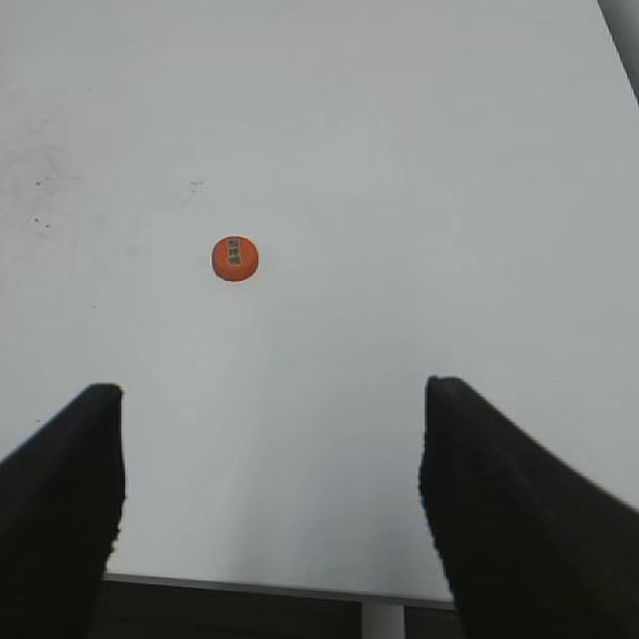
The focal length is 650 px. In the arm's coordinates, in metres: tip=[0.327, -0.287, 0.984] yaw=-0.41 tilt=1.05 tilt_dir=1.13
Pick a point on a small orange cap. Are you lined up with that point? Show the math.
Small orange cap: pixel (234, 253)
Where the gripper would land if lowered straight down: (242, 631)
Gap right in the picture ≈ -0.009 m
Gap up in the picture ≈ 0.210 m
Picture right, in the arm's axes = (cos(yaw), sin(yaw)) = (cos(-0.41), sin(-0.41)) = (0.917, -0.399)
Picture up, in the arm's axes = (-sin(yaw), cos(yaw)) = (0.399, 0.917)
Move = gap right × picture right + gap up × picture up = -0.009 × (0.917, -0.399) + 0.210 × (0.399, 0.917) = (0.076, 0.196) m
Goal = tip + move = (0.327, -0.287) + (0.076, 0.196) = (0.403, -0.091) m
Distance to move = √(0.076² + 0.196²) = 0.210 m
Lined up (within 0.02 m)? 0.210 ≥ 0.02, so no
